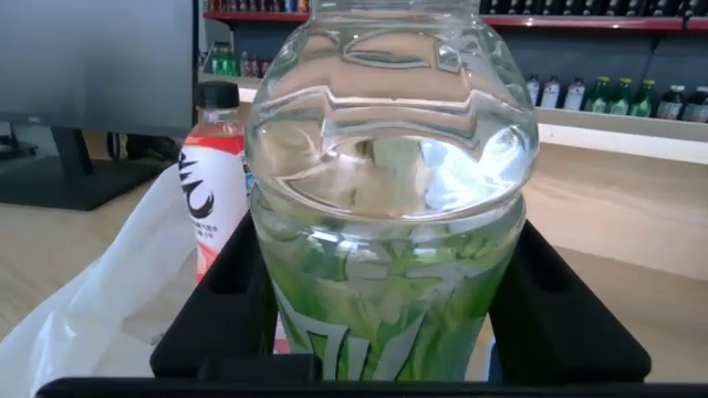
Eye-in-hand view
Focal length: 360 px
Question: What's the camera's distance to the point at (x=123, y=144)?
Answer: 69.9 cm.

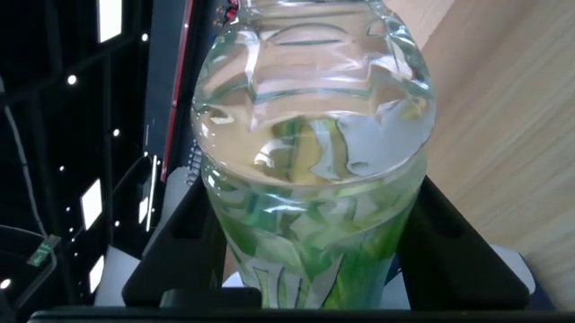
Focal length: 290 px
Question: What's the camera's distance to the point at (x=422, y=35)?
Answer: 36.6 cm.

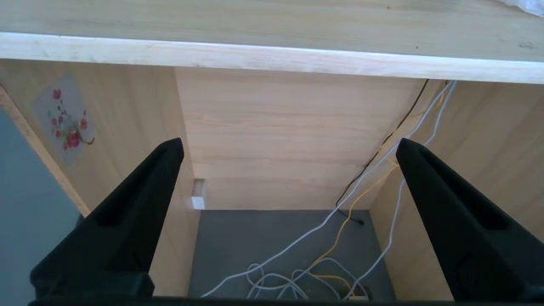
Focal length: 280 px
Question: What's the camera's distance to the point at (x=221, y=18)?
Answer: 21.5 cm.

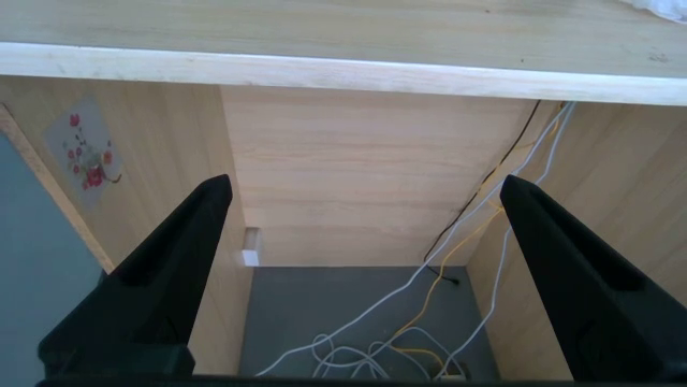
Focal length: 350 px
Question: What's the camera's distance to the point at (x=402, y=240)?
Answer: 107.8 cm.

